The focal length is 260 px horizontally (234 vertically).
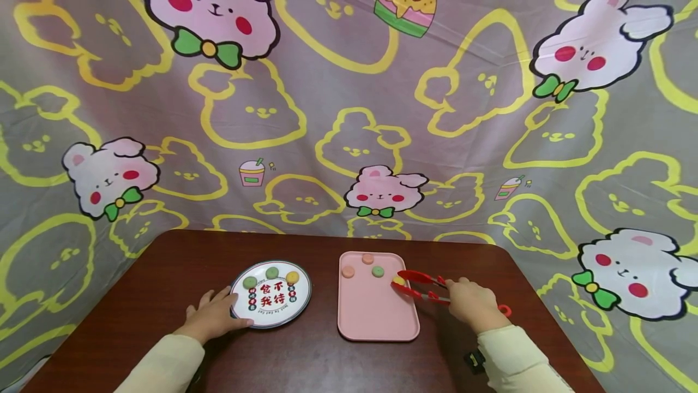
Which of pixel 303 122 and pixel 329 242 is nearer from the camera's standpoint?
pixel 303 122

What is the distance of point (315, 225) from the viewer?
2.396ft

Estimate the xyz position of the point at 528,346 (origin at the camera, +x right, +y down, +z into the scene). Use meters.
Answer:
(0.242, 0.225, 0.347)

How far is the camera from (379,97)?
0.469 meters

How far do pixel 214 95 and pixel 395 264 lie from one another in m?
0.579

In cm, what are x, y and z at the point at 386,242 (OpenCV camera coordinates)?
(10.9, 15.1, 76.2)

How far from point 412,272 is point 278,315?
1.035 feet

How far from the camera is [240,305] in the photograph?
553 mm

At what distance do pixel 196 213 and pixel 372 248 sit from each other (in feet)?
1.637

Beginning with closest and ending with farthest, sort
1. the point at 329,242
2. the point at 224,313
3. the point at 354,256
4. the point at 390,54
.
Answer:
the point at 390,54
the point at 224,313
the point at 354,256
the point at 329,242

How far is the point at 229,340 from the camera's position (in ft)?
1.639

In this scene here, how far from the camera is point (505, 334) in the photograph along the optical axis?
1.181ft

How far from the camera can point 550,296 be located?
605 millimetres

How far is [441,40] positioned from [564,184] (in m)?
0.427

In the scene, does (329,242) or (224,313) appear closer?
(224,313)

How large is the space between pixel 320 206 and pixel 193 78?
1.314ft

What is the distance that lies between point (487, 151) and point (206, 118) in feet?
1.839

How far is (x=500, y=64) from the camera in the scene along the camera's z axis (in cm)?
43.8

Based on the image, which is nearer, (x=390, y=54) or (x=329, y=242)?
(x=390, y=54)

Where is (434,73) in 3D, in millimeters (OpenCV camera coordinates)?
(142, -227, 429)

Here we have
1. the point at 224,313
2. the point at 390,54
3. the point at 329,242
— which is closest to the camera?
the point at 390,54

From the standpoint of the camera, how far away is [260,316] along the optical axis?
53.4 centimetres

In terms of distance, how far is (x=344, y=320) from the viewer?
538 mm
